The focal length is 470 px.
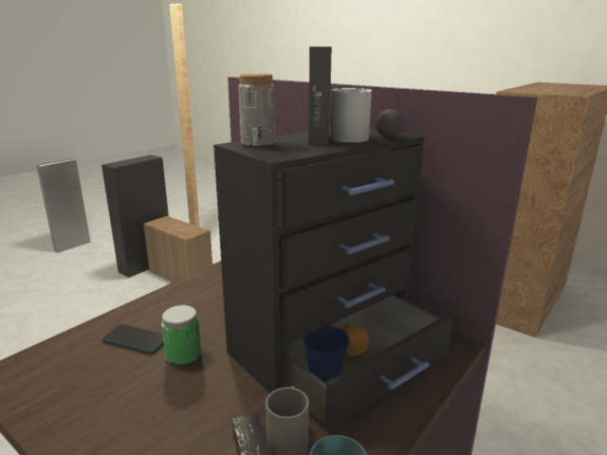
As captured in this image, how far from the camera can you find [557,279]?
7.441 feet

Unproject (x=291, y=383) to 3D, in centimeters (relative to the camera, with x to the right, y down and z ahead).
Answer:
(-2.3, 30.4, 90.8)

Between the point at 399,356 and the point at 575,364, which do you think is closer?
the point at 399,356

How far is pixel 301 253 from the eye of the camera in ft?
2.748

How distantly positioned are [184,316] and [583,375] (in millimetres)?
1720

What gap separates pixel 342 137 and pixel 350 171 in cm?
9.9

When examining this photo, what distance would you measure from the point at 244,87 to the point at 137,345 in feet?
2.096

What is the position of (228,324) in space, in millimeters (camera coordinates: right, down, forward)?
(-166, 214, 1025)

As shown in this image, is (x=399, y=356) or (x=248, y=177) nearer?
(x=248, y=177)

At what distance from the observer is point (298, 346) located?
101.0cm

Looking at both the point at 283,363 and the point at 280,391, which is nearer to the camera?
the point at 280,391

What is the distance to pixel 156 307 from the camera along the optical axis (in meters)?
1.245

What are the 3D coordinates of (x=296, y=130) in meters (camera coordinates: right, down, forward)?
(-0.019, -0.265, 1.273)

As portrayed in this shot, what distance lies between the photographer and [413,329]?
1.095 metres

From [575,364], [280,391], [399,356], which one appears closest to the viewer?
[280,391]

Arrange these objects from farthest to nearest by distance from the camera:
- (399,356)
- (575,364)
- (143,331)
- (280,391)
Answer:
1. (575,364)
2. (143,331)
3. (399,356)
4. (280,391)

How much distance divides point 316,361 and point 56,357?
0.595 metres

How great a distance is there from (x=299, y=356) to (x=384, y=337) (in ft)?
0.702

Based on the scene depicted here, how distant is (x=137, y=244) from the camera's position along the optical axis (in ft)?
8.739

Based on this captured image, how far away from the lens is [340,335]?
3.153 ft

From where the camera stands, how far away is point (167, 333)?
0.994 m

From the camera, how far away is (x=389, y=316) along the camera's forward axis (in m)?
1.147

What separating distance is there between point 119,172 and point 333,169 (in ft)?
6.393
